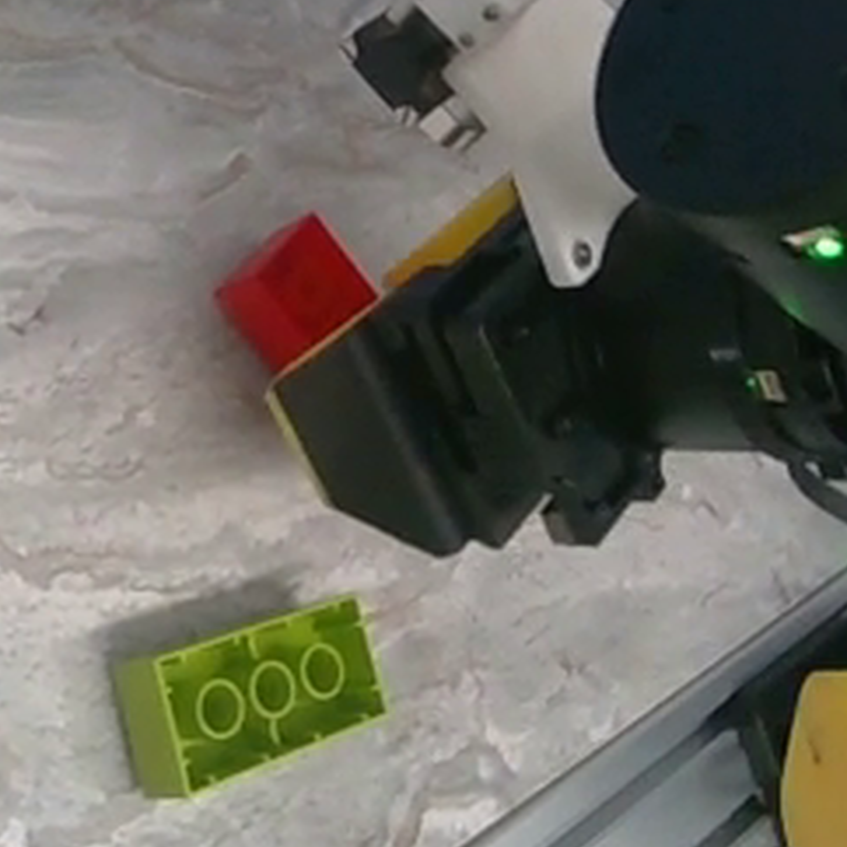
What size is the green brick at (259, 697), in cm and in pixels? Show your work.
True size ≈ 6.6 cm
Endpoints: (125, 737), (374, 664)
Size in pixels = √((374 − 125)² + (737 − 664)²) = 259 px
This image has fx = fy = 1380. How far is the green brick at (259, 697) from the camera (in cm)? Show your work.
Distance from the camera = focal length × true size / size in pixels = 1380 × 6.6 / 259 = 35.2 cm
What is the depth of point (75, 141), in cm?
37.0
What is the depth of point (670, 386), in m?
0.279
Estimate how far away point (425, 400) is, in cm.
30.4
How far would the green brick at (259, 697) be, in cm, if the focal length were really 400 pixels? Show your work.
Distance from the camera = focal length × true size / size in pixels = 400 × 6.6 / 259 = 10.2 cm
